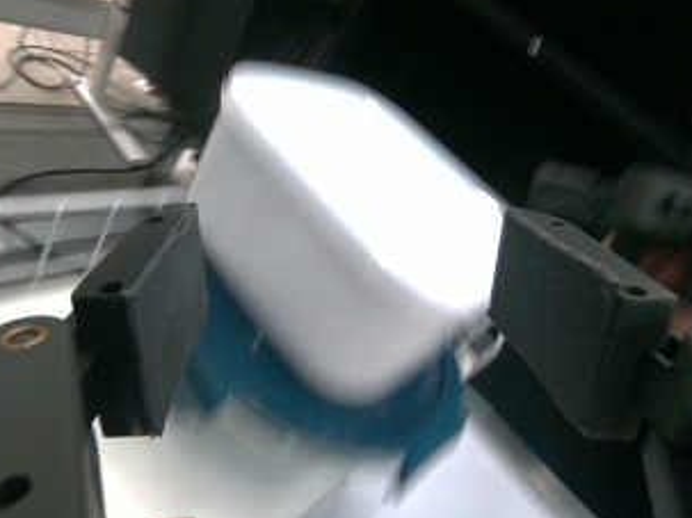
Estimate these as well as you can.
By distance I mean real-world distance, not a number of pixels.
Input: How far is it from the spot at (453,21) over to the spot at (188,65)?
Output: 1.08 meters
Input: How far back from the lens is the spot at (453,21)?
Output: 1.28 meters
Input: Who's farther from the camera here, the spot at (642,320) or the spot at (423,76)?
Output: The spot at (423,76)
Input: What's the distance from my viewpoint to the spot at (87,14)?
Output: 1.66 meters
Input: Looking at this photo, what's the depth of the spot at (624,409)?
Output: 0.08 meters
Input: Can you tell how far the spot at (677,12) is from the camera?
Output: 1.09 meters
